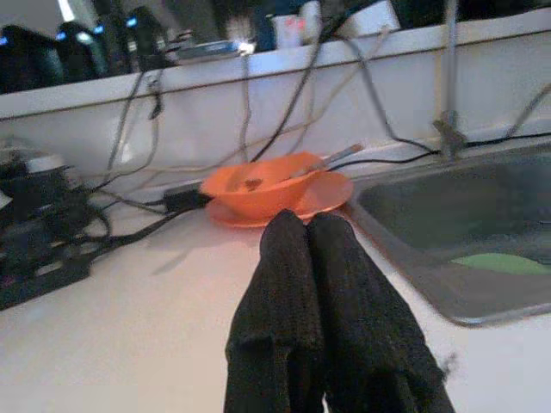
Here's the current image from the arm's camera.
the matching orange plate at x=323, y=194 further from lens than the white counter at x=130, y=319
Return a boolean.
true
Taking depth into account, what's the distance between the white counter at x=130, y=319 and the spot at x=108, y=335? Reply in plain English.
Somewhere around 2.3 cm.
What's nearer the camera in this picture, the spot at x=108, y=335 or the spot at x=373, y=172? Reply in plain English.
the spot at x=108, y=335
How far from the camera would you say the spot at x=507, y=388 is? Reply in plain English.
I'd say 20.1 cm.
What is the depth value of the spot at x=322, y=335? Reply in plain English.
Depth: 6.0 cm.
